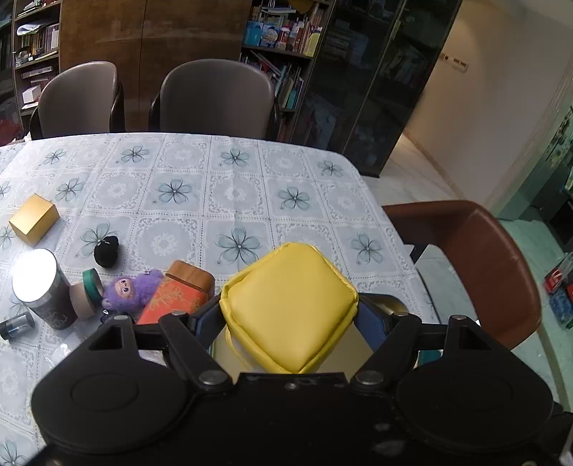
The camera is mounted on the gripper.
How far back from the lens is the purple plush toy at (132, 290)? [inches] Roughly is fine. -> Maybe 12 inches.
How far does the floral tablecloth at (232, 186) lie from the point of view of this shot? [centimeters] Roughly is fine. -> 54 centimeters or so.
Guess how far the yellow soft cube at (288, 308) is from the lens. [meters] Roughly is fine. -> The depth is 0.12 meters.
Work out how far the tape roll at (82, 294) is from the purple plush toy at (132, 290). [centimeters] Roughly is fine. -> That's roughly 7 centimeters.
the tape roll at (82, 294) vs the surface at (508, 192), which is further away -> My answer is the surface at (508, 192).
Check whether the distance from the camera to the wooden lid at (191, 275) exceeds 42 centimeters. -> no
